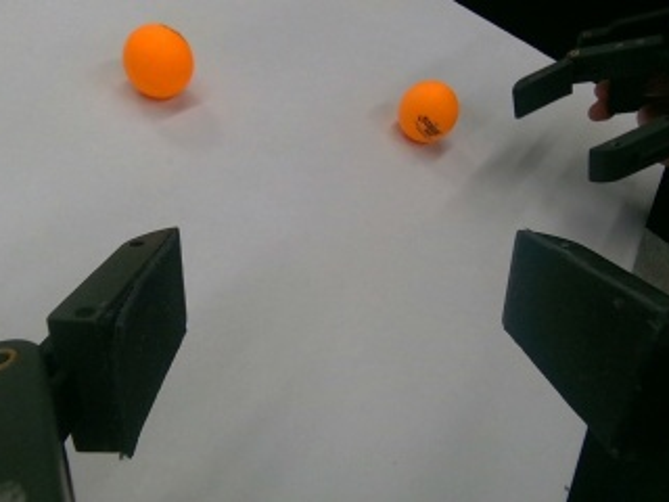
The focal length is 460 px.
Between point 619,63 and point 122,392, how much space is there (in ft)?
1.100

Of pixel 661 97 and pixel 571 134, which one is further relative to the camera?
pixel 571 134

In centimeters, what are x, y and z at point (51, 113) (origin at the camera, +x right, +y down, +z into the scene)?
(-15.5, -7.5, 23.5)

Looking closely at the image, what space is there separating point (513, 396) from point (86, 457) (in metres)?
0.190

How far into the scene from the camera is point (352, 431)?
0.191 m

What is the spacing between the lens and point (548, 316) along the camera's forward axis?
9.1 centimetres

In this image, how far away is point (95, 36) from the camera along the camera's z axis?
0.927 feet

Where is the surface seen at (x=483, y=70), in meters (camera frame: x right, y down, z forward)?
(0.133, -0.162, 0.417)

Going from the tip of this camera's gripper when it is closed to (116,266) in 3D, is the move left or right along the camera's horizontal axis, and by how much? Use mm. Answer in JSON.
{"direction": "left", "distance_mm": 40}

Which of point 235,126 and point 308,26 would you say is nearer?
point 235,126

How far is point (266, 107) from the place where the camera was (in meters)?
0.296

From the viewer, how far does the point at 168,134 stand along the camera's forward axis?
0.254 m

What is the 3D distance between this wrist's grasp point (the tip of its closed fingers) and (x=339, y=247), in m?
0.135

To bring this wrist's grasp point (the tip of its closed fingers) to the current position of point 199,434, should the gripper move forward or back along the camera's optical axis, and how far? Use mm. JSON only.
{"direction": "forward", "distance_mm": 58}

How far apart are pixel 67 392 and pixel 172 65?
230 mm

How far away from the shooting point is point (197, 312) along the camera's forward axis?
0.650 feet

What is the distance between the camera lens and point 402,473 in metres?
0.189

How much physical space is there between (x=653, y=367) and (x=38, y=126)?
27.1 centimetres

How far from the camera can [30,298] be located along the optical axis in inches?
6.97

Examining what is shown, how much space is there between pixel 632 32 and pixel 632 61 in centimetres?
2.3

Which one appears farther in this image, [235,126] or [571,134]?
[571,134]

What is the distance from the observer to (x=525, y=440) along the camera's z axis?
217mm

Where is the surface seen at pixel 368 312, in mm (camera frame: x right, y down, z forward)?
(17, 31, 228)

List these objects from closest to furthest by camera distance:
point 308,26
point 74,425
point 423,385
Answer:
point 74,425
point 423,385
point 308,26

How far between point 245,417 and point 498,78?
0.371 m

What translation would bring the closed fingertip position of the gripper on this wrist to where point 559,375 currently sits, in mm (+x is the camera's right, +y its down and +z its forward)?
(41, 21, -24)

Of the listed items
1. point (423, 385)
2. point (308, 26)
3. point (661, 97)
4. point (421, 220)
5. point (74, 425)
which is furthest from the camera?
point (308, 26)
